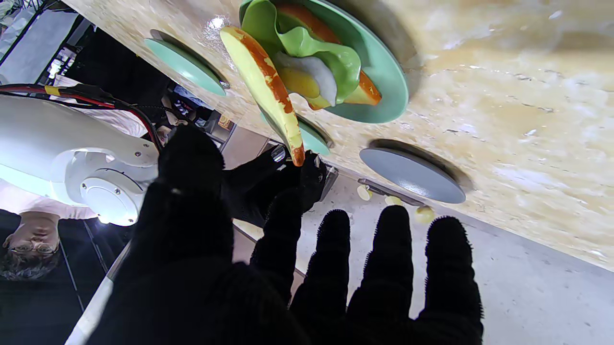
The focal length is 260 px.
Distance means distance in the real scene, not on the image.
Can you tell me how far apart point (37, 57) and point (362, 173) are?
352.2 centimetres

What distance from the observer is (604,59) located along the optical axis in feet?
0.439

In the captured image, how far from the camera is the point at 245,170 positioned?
0.935 feet

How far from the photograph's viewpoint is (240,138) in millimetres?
1043

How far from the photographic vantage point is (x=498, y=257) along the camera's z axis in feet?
1.770

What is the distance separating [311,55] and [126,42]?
2.383 feet

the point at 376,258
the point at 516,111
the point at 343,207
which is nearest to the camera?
the point at 376,258

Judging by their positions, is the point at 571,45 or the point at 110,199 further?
the point at 110,199

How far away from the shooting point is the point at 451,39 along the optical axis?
174 millimetres

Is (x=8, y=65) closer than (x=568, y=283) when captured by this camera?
No

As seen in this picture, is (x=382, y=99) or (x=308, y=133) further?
(x=308, y=133)

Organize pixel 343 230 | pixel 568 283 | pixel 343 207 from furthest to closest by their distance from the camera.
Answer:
pixel 343 207 > pixel 568 283 > pixel 343 230

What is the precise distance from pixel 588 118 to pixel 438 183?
0.246 m

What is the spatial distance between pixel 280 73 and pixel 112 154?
0.224 m

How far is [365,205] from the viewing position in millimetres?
714

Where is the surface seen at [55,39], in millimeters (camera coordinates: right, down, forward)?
(-2350, -1301, 2426)

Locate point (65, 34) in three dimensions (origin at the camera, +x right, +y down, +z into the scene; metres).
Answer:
(-2.171, -1.292, 2.339)

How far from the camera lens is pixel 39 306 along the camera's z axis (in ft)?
8.216

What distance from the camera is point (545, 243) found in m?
0.455

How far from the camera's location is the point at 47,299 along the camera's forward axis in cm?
259.2

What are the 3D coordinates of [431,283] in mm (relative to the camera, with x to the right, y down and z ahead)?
(52, 44, 106)

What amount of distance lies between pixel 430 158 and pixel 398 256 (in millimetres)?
301

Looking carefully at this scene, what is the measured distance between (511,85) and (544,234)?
375 mm
